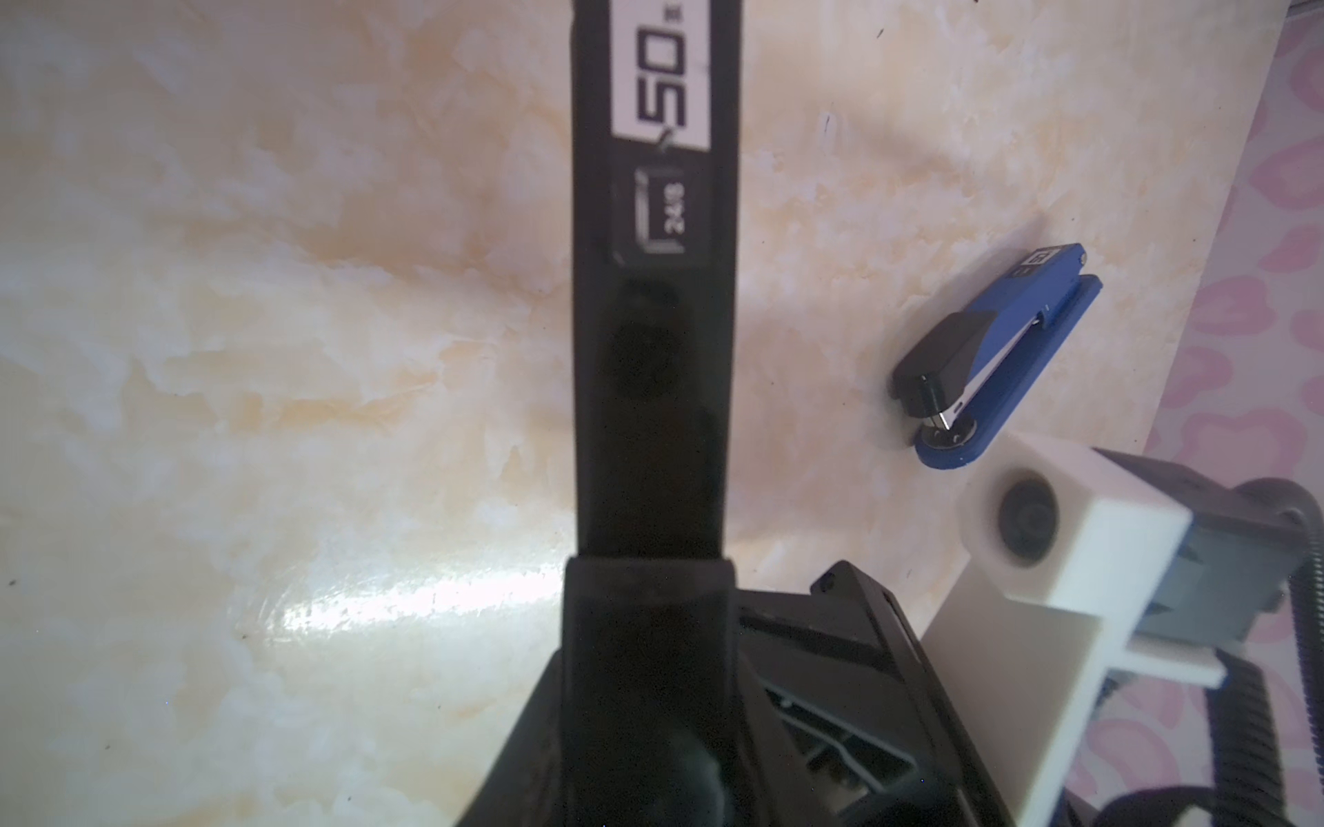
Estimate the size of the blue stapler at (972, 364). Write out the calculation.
Real size ≈ 13.9 cm
Edge pixels: (915, 444), (1057, 246)
Apparent size = √((1057 - 915)² + (444 - 246)²) = 244 px
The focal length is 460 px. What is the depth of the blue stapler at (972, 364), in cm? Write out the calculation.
Depth = focal length · real size / apparent size = 460 · 13.9 / 244 = 26.2 cm
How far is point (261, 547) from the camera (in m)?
0.15
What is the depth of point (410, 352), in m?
0.16
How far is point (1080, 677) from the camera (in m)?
0.10
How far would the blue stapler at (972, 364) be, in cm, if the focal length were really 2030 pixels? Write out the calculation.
Depth = focal length · real size / apparent size = 2030 · 13.9 / 244 = 115.6 cm
